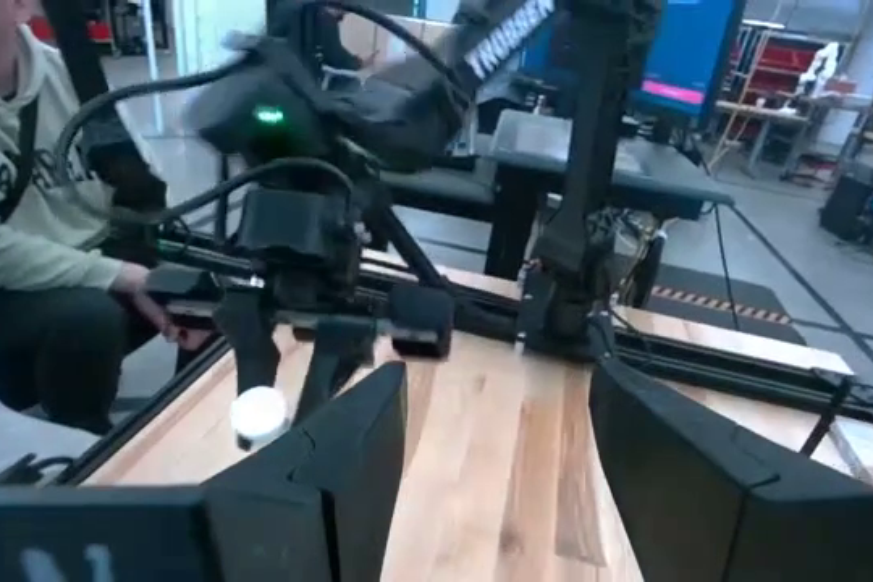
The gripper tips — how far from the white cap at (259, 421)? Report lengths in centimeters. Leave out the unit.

19.5

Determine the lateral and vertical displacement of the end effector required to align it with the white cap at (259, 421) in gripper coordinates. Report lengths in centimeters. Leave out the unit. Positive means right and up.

[-10.9, -9.8]

